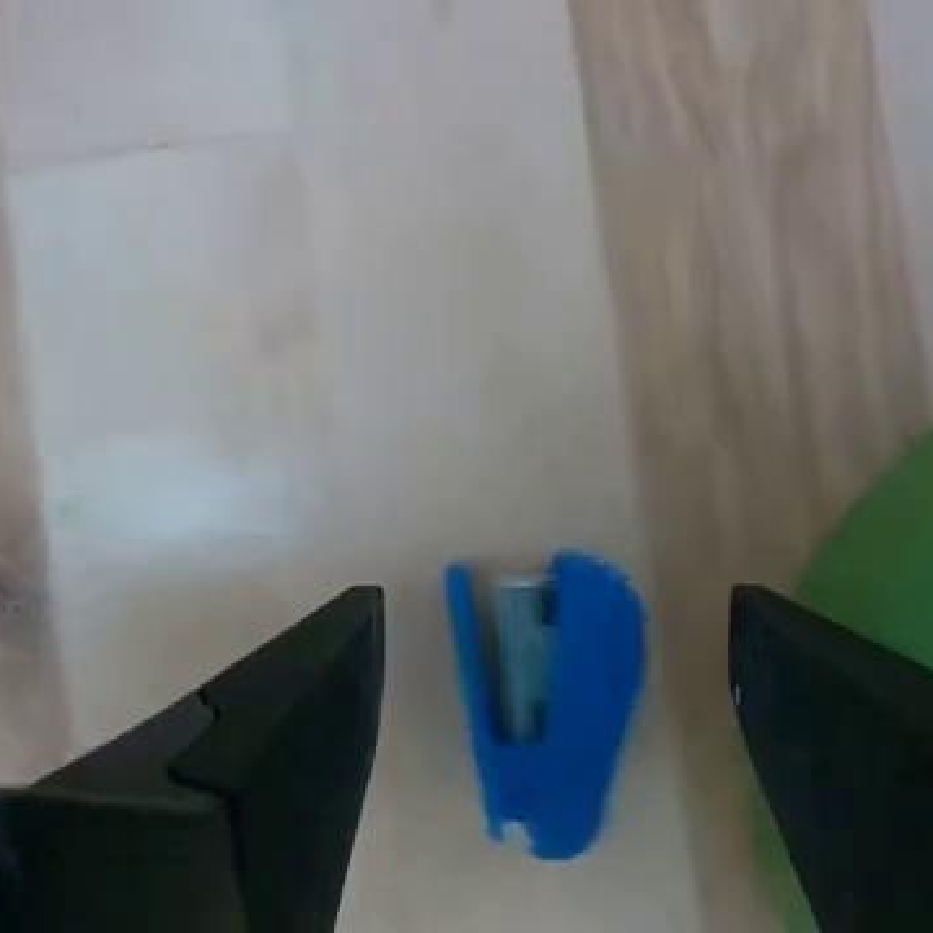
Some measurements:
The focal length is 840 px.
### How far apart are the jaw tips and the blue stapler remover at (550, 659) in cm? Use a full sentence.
The blue stapler remover at (550, 659) is located 0.6 centimetres from the end effector's fingertips.

